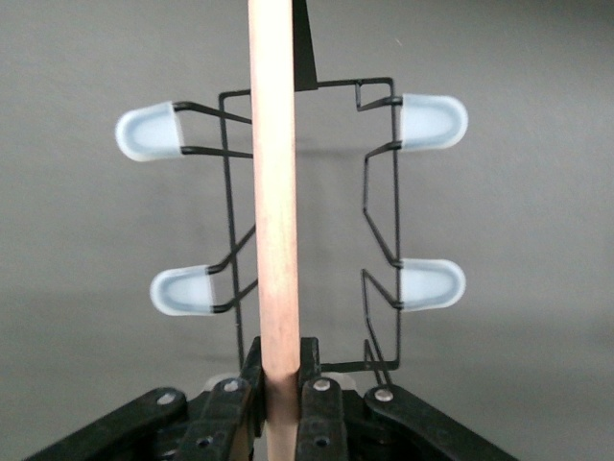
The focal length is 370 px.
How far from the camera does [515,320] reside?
1.382 feet

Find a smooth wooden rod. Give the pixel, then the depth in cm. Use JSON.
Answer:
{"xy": [273, 192], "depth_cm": 11.7}

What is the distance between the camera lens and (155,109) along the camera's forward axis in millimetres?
138

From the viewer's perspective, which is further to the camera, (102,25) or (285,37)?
(102,25)

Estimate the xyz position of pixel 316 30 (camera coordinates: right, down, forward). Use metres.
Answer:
(0.006, -0.215, 0.389)

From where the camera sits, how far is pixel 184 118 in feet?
1.264

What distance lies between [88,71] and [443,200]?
1.298 ft

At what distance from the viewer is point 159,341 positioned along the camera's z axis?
0.396 meters

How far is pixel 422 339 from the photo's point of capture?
416mm

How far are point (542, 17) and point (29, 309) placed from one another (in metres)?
0.631

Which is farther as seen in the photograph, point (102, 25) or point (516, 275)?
point (516, 275)

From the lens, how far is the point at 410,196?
406 millimetres

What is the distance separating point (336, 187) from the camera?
400 mm

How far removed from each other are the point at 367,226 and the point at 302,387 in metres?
0.294

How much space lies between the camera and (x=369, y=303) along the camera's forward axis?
0.409 m

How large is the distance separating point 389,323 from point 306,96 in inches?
10.28

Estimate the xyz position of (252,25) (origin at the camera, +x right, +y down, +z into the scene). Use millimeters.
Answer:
(-17, -62, 110)

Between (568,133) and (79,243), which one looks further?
(568,133)
